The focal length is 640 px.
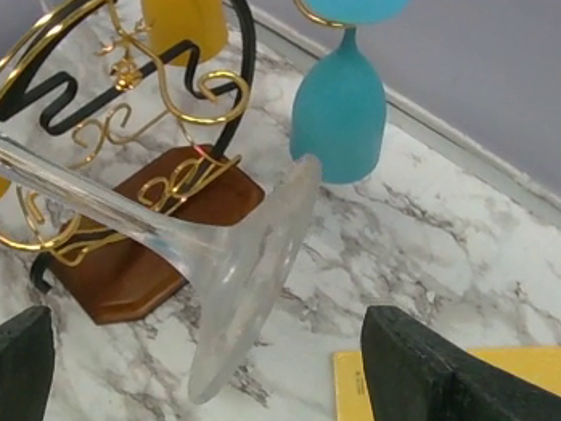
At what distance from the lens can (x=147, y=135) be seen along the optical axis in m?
0.716

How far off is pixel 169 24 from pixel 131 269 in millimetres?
235

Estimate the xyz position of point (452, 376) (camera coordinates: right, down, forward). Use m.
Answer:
(0.027, 0.026, 0.099)

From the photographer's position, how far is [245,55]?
57.6cm

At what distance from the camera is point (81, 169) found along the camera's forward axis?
0.688 m

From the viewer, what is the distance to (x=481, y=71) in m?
0.644

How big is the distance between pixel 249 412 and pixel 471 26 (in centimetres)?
41.3

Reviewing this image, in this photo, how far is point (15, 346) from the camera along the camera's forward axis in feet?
0.380

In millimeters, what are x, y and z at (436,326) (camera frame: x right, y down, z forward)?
(141, 107, 583)

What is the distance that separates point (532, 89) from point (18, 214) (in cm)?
53.2

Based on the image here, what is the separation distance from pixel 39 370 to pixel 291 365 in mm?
450

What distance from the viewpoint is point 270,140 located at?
0.708 metres

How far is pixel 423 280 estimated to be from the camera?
0.610 metres

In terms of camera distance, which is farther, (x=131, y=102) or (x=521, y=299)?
(x=131, y=102)

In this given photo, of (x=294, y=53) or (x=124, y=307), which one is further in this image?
(x=294, y=53)

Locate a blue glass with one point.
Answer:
(339, 92)

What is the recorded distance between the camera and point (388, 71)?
0.740m

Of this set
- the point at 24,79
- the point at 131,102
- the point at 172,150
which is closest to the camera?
the point at 24,79
